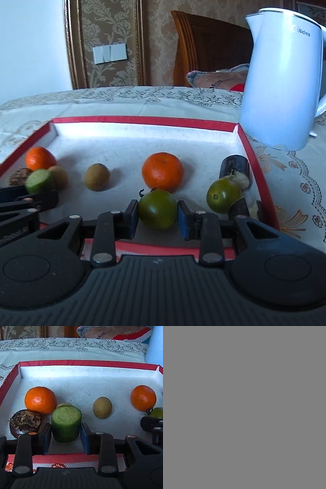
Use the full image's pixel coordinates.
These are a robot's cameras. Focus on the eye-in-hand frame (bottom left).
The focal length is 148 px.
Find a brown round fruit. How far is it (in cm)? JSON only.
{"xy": [102, 408], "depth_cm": 19.3}
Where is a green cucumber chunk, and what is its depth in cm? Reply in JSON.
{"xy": [66, 425], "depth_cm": 14.1}
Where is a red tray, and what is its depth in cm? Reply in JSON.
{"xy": [87, 363], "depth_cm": 28.5}
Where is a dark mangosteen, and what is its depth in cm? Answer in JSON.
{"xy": [25, 420], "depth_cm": 16.4}
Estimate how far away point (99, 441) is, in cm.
10.0
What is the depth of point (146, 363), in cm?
29.2
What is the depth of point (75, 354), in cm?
40.7
